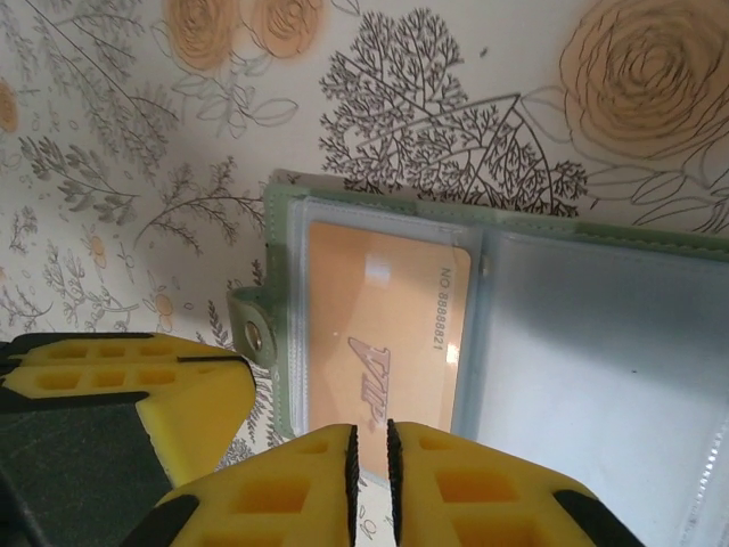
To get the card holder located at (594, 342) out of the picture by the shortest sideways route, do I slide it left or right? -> right
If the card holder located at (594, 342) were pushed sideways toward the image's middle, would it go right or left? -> left
